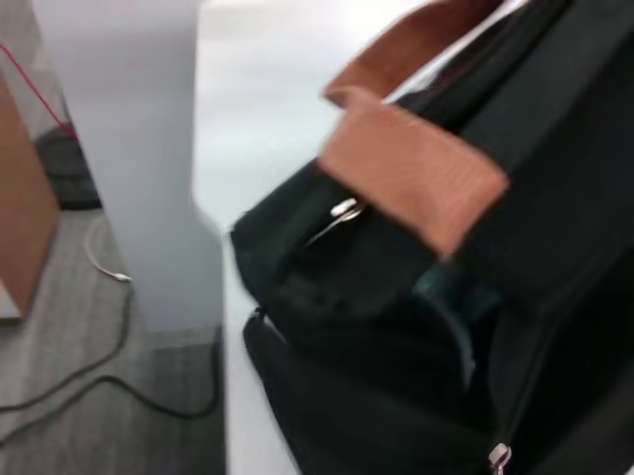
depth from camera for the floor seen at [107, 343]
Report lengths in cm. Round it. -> 122 cm, roughly.
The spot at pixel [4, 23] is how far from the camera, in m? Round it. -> 2.07 m from the camera.
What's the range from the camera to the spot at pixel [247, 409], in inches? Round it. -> Maybe 14 in.
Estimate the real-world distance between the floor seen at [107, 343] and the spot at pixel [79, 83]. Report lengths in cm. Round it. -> It comes to 58 cm.
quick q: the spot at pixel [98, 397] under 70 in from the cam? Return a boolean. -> true
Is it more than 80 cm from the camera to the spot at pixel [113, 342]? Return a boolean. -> true
